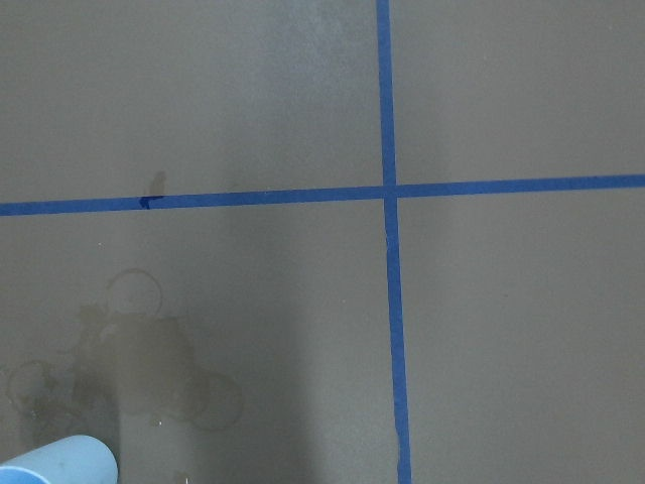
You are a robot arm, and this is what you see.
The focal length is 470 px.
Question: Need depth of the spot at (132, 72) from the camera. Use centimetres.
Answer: 36.6 centimeters.

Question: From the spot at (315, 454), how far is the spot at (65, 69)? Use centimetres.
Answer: 35.7 centimeters.

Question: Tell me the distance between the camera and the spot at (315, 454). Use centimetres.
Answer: 34.6 centimeters.

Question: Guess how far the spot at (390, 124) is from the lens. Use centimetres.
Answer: 35.8 centimeters.

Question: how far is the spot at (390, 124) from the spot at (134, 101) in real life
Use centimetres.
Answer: 20.1 centimeters.

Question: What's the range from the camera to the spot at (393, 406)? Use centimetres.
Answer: 34.6 centimeters.

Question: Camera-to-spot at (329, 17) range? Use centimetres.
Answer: 36.4 centimeters.

